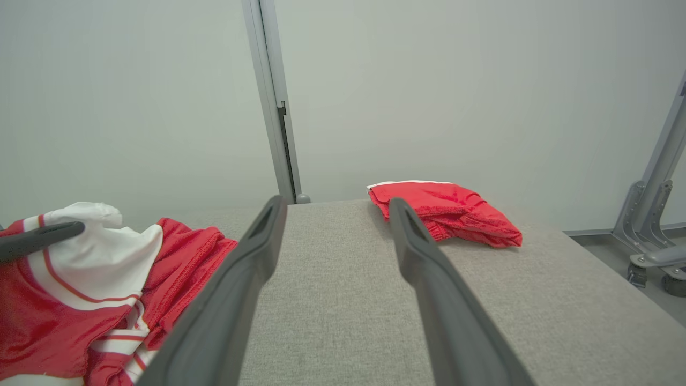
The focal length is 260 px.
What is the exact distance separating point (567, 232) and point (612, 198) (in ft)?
0.517

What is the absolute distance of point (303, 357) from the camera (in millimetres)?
201

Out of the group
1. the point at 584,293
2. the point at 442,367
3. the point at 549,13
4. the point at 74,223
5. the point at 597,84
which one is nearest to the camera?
the point at 442,367

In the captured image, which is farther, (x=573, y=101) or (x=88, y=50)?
(x=573, y=101)

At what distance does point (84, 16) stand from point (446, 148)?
0.898m

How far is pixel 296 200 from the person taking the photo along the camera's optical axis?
737 mm

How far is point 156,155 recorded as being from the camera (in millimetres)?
682

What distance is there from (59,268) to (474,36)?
752mm

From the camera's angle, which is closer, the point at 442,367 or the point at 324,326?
the point at 442,367

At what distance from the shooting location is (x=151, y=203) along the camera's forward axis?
74.4 cm

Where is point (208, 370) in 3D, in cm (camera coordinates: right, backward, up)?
(-2.7, -5.1, -3.7)

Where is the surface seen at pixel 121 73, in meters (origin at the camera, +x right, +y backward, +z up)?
(-0.514, -0.597, 0.272)

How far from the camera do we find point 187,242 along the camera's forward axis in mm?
278

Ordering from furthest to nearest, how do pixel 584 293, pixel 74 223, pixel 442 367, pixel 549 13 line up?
1. pixel 549 13
2. pixel 584 293
3. pixel 74 223
4. pixel 442 367

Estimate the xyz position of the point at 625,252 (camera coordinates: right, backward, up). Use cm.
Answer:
(82.0, -70.9, -18.5)

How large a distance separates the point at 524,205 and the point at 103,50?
1.159 metres

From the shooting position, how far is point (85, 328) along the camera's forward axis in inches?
7.67

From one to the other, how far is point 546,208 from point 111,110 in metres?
1.219

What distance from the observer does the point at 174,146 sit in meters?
0.673

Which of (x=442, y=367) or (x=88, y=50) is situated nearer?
(x=442, y=367)

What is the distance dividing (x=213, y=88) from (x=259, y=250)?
65.5cm

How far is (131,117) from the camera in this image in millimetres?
640

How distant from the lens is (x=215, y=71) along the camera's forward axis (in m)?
0.598
